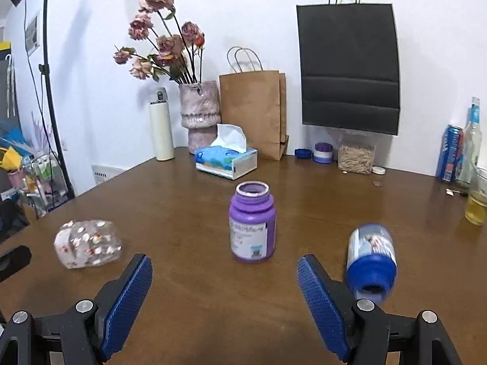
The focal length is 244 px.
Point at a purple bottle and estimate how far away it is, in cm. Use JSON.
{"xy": [253, 226], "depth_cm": 29.3}
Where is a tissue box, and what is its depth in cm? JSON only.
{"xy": [227, 158], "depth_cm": 57.6}
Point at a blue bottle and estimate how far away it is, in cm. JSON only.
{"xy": [371, 259], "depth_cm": 22.0}
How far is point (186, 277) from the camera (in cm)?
30.5
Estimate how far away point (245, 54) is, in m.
0.680
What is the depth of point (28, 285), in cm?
27.1
